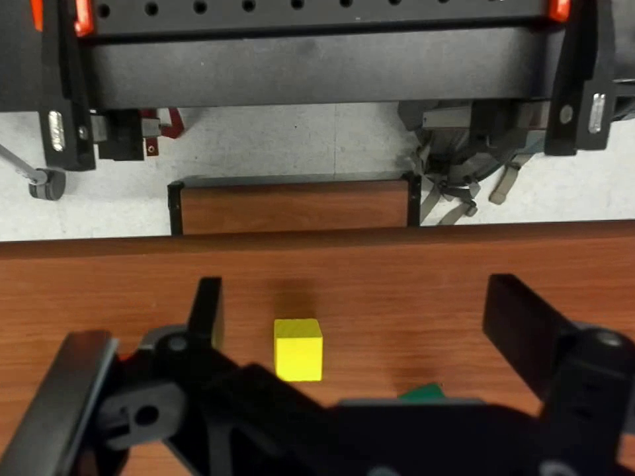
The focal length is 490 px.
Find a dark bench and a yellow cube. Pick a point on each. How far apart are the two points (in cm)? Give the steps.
Dark bench: at (315, 69), depth ≈ 27.6 cm
Yellow cube: at (299, 350), depth ≈ 30.4 cm
Offset in the image plane ≈ 16.6 cm
Depth offset = 30.4 − 27.6 = 2.8 cm
Distance = √(offset in the image plane² + depth offset²) = √(16.6² + 2.8²) = 16.8 cm
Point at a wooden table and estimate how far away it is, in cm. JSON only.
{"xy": [394, 291], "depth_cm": 32.8}
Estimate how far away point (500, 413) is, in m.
0.10
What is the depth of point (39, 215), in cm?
113.4
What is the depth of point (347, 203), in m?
1.02
